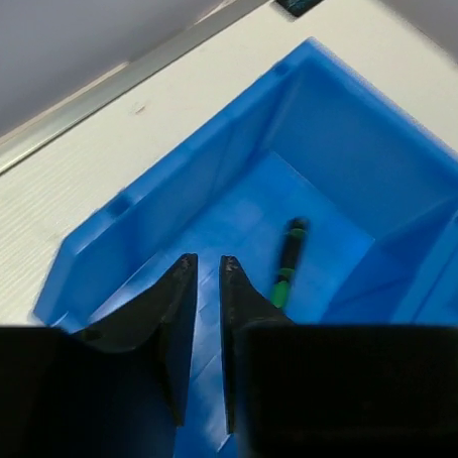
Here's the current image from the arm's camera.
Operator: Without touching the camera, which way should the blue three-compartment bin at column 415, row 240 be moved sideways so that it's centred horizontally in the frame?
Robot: left
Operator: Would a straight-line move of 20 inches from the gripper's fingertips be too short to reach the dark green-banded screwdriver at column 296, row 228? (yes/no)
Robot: No.
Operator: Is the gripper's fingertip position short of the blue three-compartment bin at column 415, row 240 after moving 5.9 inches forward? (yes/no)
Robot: No.
